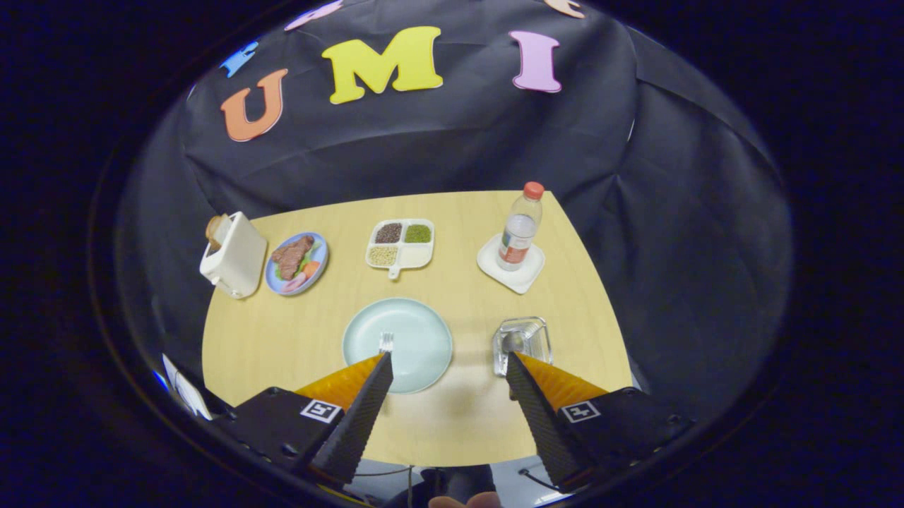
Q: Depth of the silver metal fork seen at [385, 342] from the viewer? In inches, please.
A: Approx. 14.2in.
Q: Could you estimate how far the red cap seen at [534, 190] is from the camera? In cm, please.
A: Approx. 31.7cm.
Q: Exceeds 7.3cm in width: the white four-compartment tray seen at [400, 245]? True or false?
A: True.
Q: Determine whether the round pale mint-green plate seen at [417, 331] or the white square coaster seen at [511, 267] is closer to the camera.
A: The round pale mint-green plate.
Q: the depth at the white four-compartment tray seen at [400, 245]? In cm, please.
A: Approx. 50.0cm.
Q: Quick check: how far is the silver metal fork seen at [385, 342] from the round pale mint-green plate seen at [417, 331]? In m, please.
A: Approx. 0.061m.
